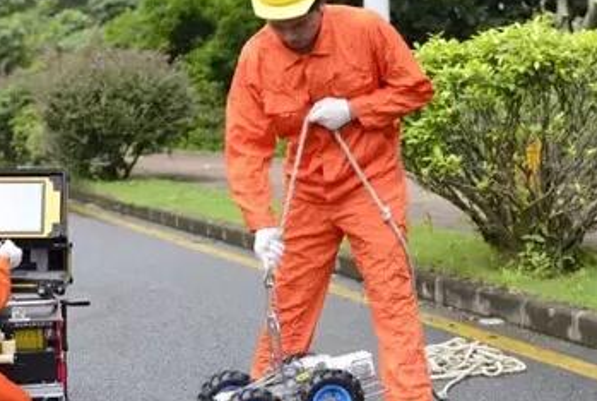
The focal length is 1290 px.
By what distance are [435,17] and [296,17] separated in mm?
16725

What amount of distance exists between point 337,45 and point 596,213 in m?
3.35

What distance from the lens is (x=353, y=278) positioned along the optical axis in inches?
363

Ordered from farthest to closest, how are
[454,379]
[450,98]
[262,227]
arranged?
1. [450,98]
2. [454,379]
3. [262,227]

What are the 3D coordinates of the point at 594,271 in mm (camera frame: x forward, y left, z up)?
(7654, -1739, -419)

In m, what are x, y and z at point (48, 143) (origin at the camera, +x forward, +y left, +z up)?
(16.94, 3.31, 0.76)

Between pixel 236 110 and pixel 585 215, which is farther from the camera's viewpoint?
pixel 585 215

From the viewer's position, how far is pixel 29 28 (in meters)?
42.7

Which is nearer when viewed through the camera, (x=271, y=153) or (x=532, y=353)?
(x=271, y=153)

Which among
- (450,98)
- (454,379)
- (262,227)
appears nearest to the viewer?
(262,227)

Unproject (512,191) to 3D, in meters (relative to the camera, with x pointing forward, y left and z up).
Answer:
(7.51, -1.23, 0.05)

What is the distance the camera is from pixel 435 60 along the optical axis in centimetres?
756

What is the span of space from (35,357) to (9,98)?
53.1 feet

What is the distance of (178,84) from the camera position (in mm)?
16894

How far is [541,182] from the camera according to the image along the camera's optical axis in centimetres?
746

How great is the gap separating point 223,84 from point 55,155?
10.1 meters

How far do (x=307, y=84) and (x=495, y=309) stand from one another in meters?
3.10

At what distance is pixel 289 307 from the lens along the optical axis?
4919mm

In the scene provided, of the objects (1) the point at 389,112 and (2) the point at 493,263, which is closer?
(1) the point at 389,112

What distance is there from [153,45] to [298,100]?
77.0ft

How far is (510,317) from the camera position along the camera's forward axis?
23.6 ft

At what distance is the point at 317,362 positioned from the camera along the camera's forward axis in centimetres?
471

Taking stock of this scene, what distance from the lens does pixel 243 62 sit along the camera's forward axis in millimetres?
4742
